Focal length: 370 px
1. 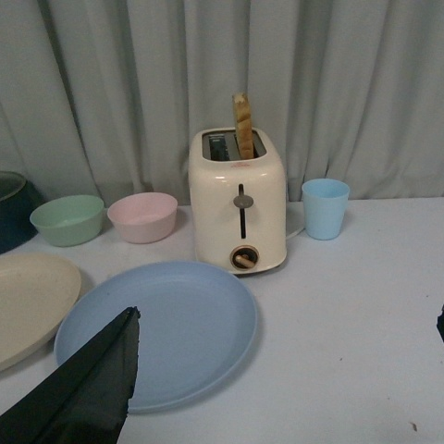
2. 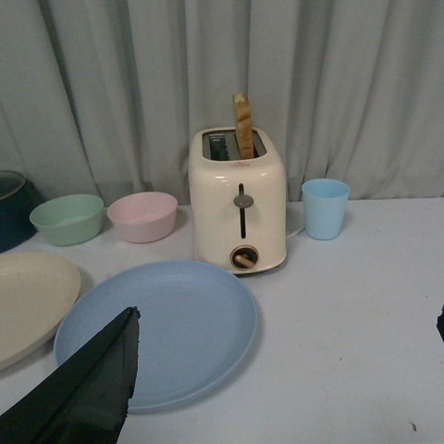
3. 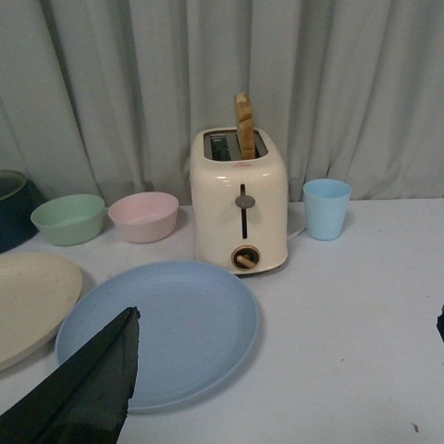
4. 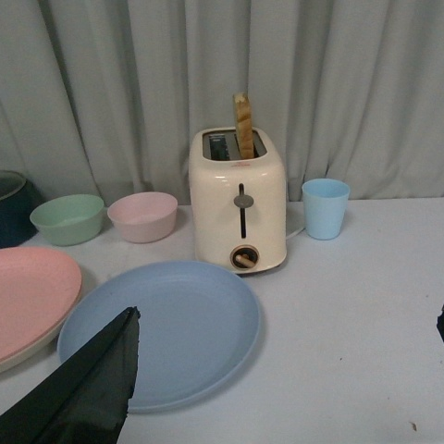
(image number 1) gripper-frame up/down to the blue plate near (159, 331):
Down by 10.3 inches.
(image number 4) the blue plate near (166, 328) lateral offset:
Left by 4.1 inches.
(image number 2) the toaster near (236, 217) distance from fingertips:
14.8 inches.
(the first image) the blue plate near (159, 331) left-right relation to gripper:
Left.
